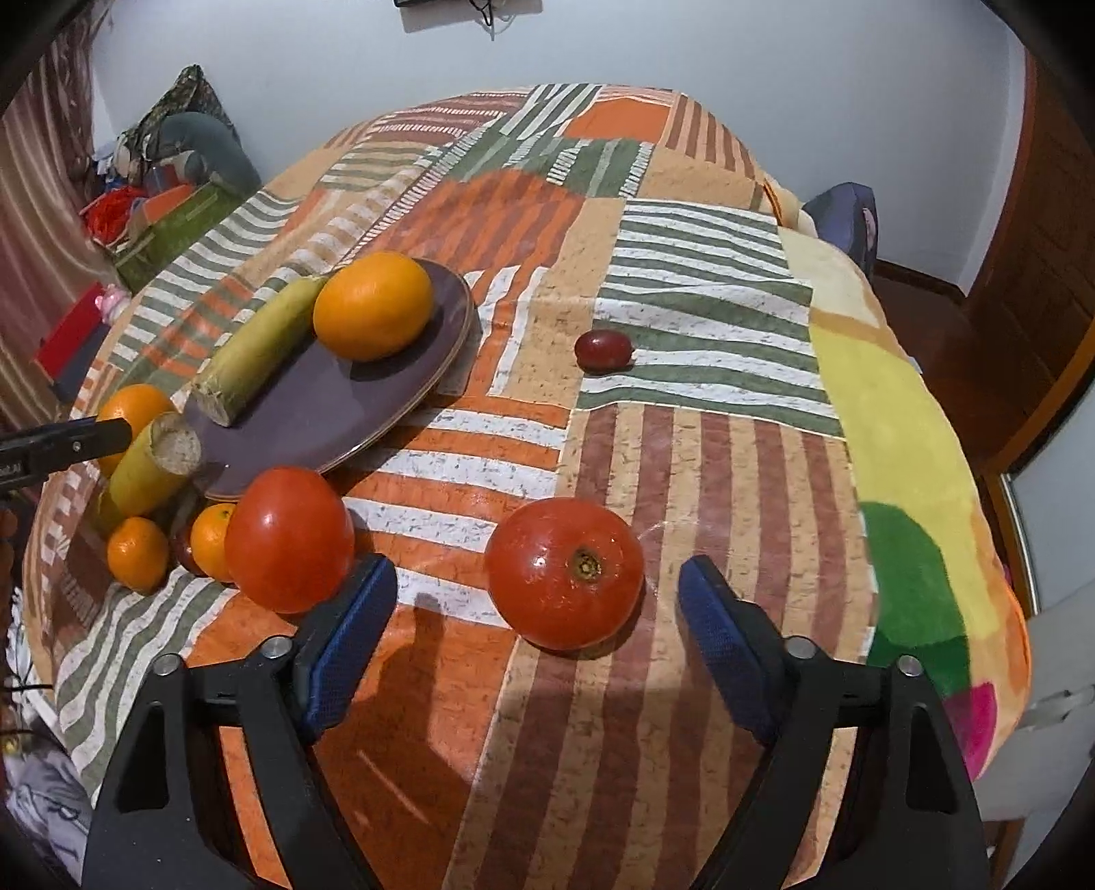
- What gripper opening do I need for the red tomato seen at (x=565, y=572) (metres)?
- Roughly 0.046 m.
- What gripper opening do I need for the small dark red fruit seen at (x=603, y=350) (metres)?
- Roughly 0.029 m.
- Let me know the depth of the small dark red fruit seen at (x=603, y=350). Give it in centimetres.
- Roughly 19.7 cm.
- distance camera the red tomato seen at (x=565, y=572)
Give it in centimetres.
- Roughly 10.7 cm.
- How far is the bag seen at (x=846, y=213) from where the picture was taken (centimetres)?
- Roughly 88.0 cm.
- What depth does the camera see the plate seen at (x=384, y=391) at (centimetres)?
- Roughly 19.5 cm.
